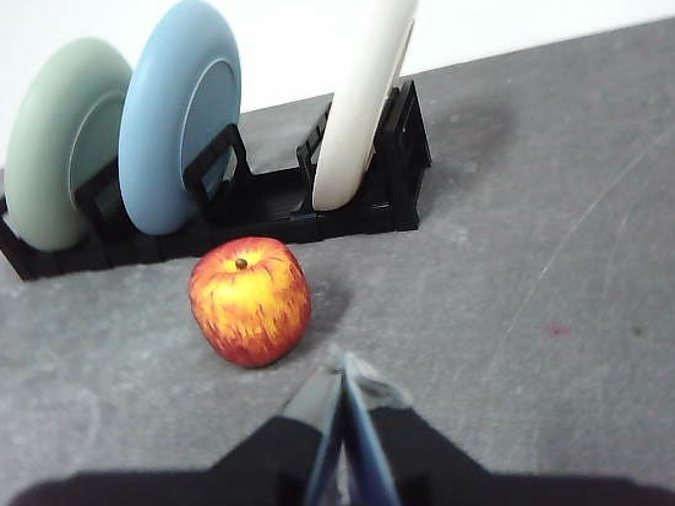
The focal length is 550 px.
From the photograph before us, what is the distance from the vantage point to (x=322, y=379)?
0.11m

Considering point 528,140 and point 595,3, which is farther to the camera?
point 595,3

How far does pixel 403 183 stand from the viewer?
0.41m

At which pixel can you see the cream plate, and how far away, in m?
[365, 91], 0.344 m

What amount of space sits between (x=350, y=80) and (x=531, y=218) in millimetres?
159

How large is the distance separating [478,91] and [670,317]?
40.8 cm

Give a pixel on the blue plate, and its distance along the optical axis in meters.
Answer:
(175,113), 0.403 meters

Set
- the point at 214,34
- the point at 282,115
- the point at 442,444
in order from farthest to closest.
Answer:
the point at 282,115, the point at 214,34, the point at 442,444

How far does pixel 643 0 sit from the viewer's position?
0.65m

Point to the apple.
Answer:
(248,300)

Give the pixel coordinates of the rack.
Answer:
(248, 213)

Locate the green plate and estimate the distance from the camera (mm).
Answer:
[58,137], 437 mm

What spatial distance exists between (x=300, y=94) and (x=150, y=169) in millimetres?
446

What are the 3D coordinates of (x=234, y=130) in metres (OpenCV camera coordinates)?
(-0.098, -0.117, 0.528)

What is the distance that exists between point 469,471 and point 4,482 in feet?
1.11

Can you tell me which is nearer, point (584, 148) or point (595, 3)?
point (584, 148)

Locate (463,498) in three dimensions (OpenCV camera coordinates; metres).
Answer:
(0.013, 0.024, 0.055)

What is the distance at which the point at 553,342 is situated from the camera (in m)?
0.29

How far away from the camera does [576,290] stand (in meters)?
0.31

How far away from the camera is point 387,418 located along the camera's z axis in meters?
0.10

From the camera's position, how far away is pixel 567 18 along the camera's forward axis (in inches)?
26.61

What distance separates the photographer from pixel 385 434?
0.295 feet
